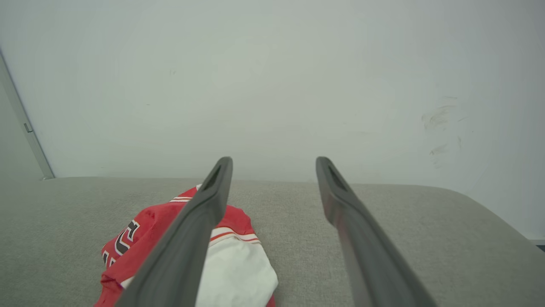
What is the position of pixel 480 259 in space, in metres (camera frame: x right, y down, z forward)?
(0.278, 0.143, 0.259)

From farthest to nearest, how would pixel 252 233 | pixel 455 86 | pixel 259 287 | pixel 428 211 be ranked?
pixel 455 86 → pixel 428 211 → pixel 252 233 → pixel 259 287

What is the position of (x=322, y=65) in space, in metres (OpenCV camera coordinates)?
(0.131, -0.227, 0.537)

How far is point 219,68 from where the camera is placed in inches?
22.78

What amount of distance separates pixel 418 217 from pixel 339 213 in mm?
354

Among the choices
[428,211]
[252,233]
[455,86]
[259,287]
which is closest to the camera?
[259,287]

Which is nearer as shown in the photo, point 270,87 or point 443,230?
point 443,230

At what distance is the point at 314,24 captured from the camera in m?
0.507

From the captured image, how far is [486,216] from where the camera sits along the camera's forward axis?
0.347 m

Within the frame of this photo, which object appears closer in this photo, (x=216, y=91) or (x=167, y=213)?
(x=167, y=213)

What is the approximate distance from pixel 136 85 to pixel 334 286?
0.726m

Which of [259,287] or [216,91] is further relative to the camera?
[216,91]

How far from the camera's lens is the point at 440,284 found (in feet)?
0.757

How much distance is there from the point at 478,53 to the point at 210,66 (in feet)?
2.241

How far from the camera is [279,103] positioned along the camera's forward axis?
0.587m

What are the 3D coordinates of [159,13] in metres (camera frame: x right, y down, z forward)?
(-0.307, -0.380, 0.551)

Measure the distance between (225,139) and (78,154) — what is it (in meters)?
0.603

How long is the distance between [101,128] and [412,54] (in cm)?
97.7

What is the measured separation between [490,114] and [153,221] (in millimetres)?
786

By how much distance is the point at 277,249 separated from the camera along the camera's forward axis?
0.926 ft

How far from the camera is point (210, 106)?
620 mm

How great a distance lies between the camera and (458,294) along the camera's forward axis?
0.219 m

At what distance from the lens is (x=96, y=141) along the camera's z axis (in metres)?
0.729
